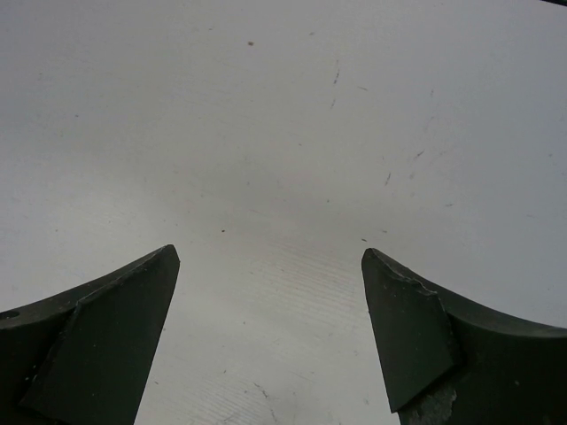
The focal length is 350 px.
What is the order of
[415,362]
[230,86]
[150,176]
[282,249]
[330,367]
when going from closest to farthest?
[415,362] < [330,367] < [282,249] < [150,176] < [230,86]

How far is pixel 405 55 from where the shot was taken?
0.403 meters

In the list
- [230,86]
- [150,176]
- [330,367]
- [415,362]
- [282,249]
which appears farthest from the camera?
[230,86]

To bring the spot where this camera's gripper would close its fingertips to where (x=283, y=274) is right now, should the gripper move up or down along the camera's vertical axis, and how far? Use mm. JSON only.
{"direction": "down", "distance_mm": 37}

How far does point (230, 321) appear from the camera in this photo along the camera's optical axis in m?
0.314

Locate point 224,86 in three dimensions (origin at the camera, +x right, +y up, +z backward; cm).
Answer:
(-6.8, 15.1, -39.7)

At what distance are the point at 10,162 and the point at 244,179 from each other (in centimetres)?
26.2

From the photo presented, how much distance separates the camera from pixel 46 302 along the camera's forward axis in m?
0.086

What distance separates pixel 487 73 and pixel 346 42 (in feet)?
0.540

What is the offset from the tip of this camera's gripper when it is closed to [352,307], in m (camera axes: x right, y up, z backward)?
(0.068, -0.065, -0.165)

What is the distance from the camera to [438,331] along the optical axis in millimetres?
78

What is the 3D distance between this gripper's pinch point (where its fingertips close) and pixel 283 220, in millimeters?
194

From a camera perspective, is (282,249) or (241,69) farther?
(241,69)

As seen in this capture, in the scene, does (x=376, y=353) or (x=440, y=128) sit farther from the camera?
(x=440, y=128)

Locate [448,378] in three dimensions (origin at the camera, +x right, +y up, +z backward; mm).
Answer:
(35, -34, -74)

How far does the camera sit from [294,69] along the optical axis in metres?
0.401

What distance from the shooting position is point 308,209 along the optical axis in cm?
34.6

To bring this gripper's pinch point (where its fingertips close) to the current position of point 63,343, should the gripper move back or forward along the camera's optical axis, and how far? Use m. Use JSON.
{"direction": "back", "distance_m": 0.076}

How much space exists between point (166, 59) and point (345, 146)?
24.0 cm

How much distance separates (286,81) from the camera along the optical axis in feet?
1.302

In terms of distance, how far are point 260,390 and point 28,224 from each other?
286mm

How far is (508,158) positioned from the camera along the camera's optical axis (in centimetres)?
35.7

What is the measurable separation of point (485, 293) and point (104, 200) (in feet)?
1.258

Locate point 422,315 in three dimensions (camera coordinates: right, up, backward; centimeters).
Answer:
(3.5, -2.5, -8.8)

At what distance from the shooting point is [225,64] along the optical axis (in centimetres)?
40.7

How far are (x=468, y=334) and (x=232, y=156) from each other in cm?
32.7
